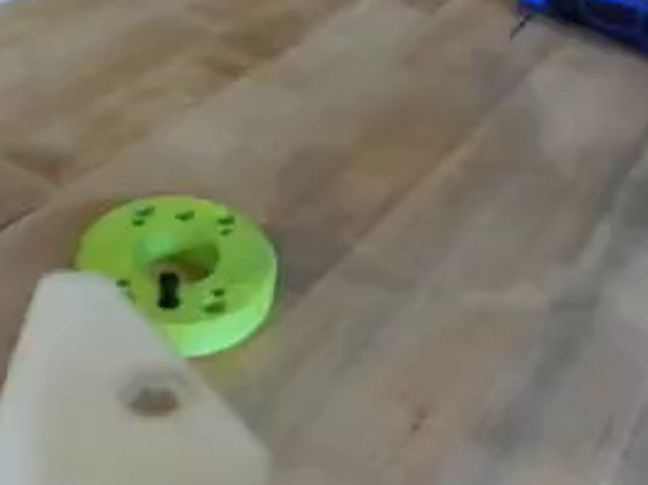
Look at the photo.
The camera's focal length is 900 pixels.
the point at (356, 436) camera distance (mm): 373
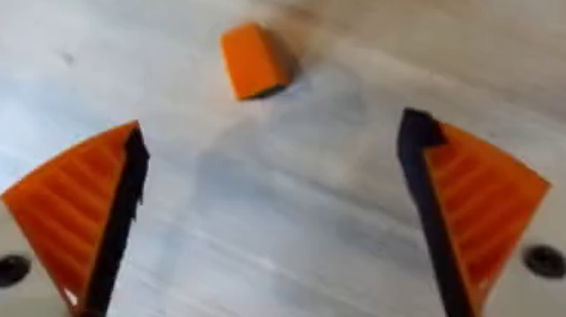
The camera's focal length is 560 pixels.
the point at (253, 195) camera distance (mm): 357
